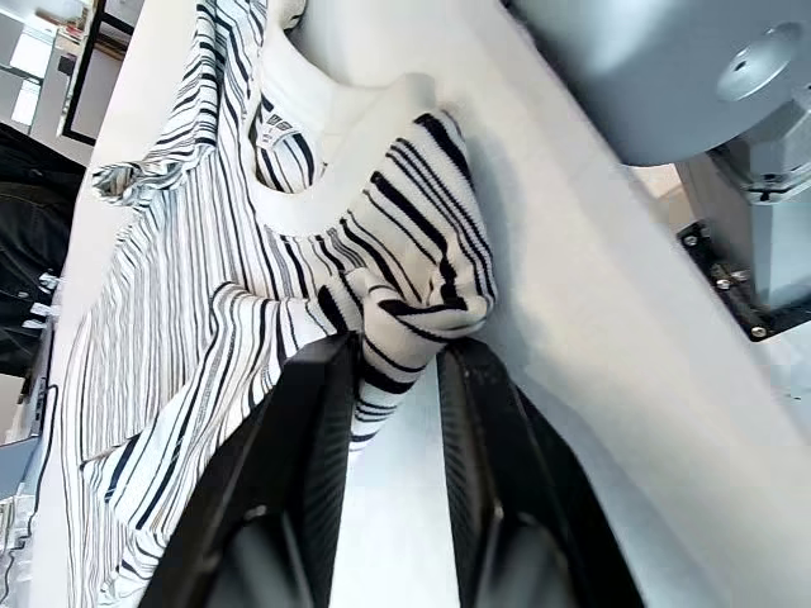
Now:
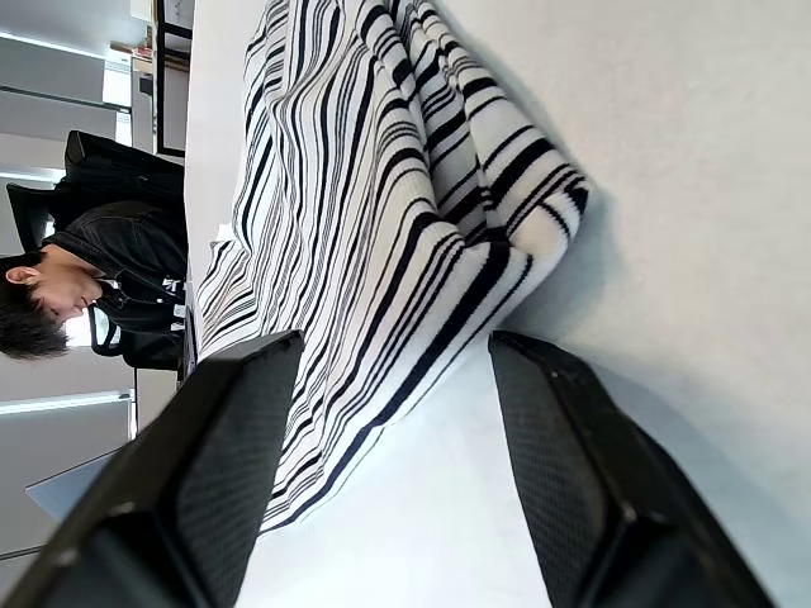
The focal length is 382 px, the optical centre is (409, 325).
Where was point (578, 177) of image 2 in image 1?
moved
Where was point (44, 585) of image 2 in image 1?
on the gripper
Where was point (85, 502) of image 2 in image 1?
on the gripper
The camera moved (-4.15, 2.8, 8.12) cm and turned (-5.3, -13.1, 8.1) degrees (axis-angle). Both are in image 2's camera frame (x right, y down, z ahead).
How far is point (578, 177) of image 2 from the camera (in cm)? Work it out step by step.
In image 1: it moved, so can't triangulate
Depth by eye ≈ 7.8 cm
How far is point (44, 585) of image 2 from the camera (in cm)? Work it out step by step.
In image 1: it moves with the camera, so can't triangulate
Depth by eye ≈ 4.4 cm
